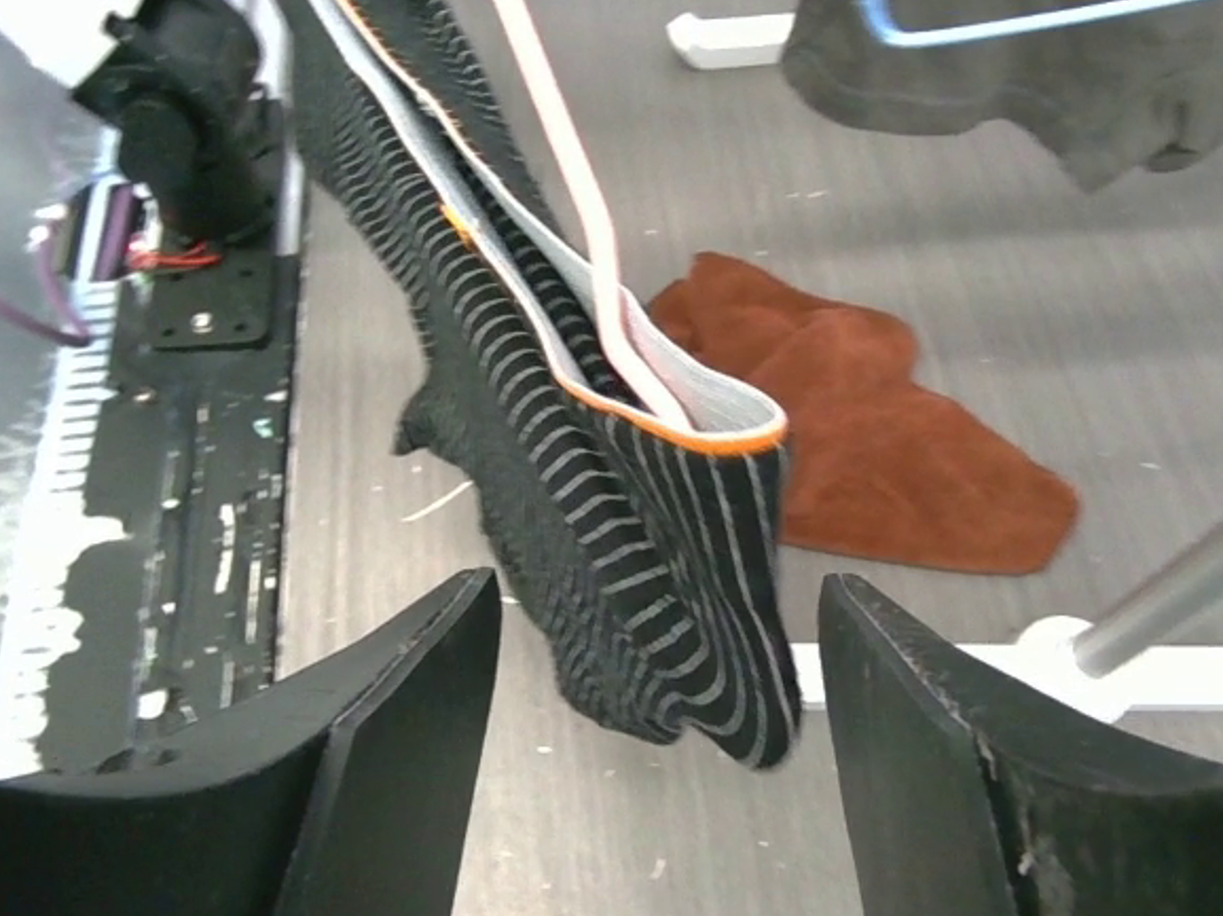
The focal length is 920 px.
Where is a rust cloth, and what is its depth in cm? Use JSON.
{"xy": [917, 491], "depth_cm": 50.8}
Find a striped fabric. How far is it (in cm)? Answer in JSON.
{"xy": [629, 502], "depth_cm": 15.5}
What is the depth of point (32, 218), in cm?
56.1
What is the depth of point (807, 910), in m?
0.417
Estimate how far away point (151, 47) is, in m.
0.432
